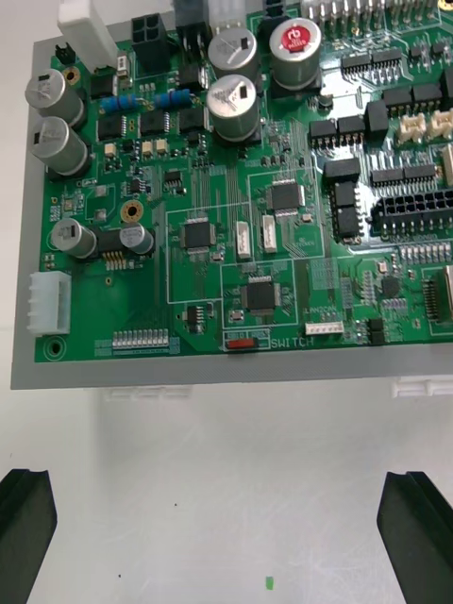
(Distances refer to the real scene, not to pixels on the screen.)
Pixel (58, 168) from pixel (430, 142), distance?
Approx. 139 mm
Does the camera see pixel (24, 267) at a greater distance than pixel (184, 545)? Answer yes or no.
No
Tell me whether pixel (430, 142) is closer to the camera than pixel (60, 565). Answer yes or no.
Yes
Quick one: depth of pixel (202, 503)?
Approx. 274 mm
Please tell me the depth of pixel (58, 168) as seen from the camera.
Approx. 147 mm
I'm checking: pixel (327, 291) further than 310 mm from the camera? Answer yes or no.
No
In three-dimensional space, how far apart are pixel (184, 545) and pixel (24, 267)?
Approx. 235 mm
